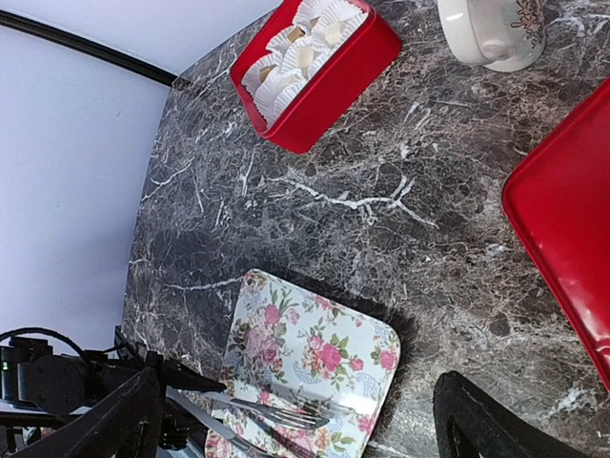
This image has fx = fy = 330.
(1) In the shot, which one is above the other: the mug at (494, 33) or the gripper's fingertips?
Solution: the mug at (494, 33)
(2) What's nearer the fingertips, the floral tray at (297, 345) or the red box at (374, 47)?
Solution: the floral tray
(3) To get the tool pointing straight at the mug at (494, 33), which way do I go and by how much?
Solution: right: 137 mm, up: 137 mm
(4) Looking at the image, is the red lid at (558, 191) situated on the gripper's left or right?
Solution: right
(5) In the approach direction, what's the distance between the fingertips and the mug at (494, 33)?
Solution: roughly 151 mm
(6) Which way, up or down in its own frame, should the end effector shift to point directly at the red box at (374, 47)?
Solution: up
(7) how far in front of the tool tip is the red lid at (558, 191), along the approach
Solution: roughly 111 mm
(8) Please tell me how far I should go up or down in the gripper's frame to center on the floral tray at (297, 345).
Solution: down: 157 mm
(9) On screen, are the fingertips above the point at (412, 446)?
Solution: yes
